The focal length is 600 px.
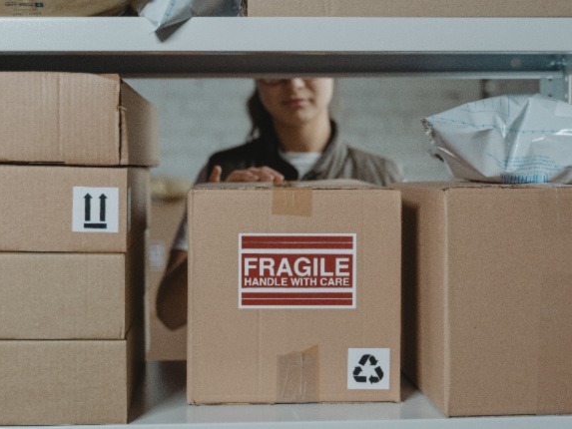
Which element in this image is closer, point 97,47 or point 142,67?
point 97,47

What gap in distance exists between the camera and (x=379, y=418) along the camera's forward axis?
777mm

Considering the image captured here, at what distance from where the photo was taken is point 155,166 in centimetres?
103

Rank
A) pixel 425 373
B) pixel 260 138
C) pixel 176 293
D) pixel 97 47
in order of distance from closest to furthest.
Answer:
pixel 97 47
pixel 425 373
pixel 176 293
pixel 260 138

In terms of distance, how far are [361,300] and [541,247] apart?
0.24 meters

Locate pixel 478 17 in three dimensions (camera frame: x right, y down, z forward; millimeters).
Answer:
(247, -253, 780)

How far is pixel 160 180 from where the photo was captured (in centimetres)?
339

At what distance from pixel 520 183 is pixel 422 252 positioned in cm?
16

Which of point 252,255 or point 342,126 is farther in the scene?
point 342,126

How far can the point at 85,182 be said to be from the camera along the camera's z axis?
733mm

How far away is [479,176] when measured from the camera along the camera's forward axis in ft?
2.73

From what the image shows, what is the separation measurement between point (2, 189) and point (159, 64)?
43cm

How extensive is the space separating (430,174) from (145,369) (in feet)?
10.3

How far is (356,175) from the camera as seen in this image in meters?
1.98

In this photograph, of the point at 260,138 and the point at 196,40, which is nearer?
the point at 196,40

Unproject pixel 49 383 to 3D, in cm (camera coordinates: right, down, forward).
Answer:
(-29, 21, 74)

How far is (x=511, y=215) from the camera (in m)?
0.77

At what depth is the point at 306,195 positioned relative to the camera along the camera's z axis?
78cm

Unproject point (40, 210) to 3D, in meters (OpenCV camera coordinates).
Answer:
(-0.30, -0.01, 0.73)

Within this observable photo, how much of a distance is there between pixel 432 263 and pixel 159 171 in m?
2.93

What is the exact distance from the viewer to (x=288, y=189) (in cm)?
79

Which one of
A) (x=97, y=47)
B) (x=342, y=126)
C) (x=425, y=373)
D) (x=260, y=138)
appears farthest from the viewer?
(x=342, y=126)

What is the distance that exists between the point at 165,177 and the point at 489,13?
2.86 metres
